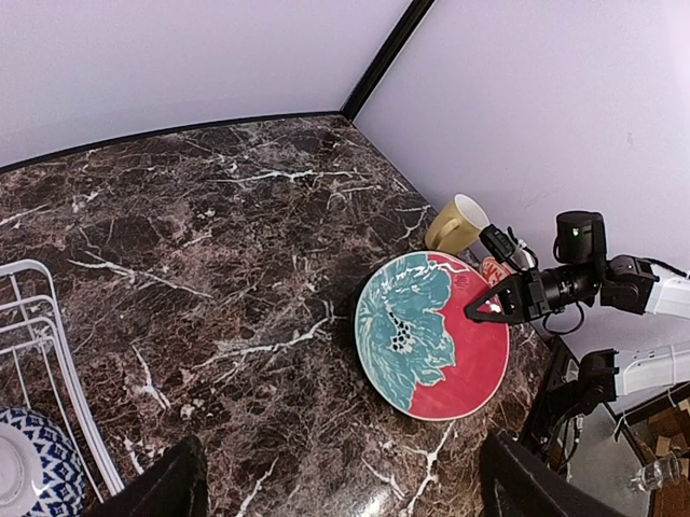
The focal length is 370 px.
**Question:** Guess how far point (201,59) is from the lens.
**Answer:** Around 47.4cm

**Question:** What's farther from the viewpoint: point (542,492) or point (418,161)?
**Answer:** Point (418,161)

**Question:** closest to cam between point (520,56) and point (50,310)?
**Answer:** Point (50,310)

